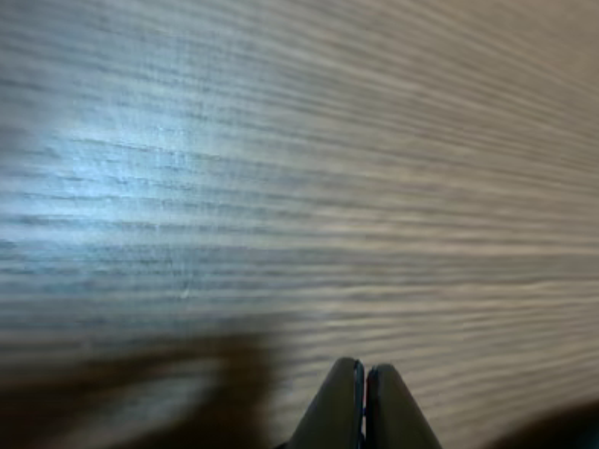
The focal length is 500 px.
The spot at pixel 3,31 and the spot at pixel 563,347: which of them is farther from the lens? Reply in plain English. The spot at pixel 563,347 is the farther one.
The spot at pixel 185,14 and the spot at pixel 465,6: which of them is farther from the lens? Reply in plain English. The spot at pixel 465,6 is the farther one.
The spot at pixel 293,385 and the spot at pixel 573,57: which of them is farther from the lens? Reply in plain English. The spot at pixel 573,57 is the farther one.
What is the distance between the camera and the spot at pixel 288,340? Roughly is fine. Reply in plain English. That's 12 centimetres.
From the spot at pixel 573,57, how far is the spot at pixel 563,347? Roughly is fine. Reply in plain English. I get 11 centimetres.
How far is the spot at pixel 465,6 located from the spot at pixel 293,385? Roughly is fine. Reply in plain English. I get 12 centimetres.
